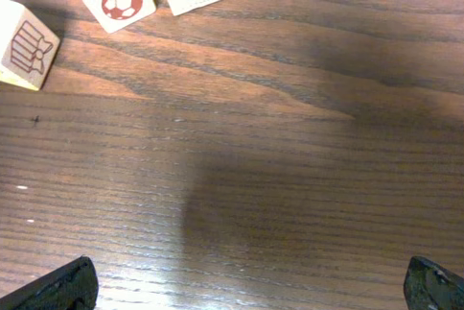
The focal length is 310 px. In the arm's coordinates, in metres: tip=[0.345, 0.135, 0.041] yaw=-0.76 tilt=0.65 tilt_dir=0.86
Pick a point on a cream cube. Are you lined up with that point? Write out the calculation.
Cream cube: pixel (0, 39)
Going straight down, the gripper lands at: (249, 271)
Offset right in the image ≈ -0.108 m
Offset up in the image ≈ 0.098 m
Image right, in the arm's axes = (cos(yaw), sin(yaw)) = (cos(-0.76), sin(-0.76)) = (0.725, -0.689)
Image up, in the arm's axes = (-sin(yaw), cos(yaw)) = (0.689, 0.725)
Move = offset right * image right + offset up * image up = -0.108 * (0.725, -0.689) + 0.098 * (0.689, 0.725) = (-0.011, 0.145) m
New position = tip + move = (0.345, 0.135) + (-0.011, 0.145) = (0.334, 0.280) m
Length of the move = sqrt((-0.011)^2 + 0.145^2) = 0.145 m
Lined up (within 0.02 m)? 0.145 >= 0.02, so no
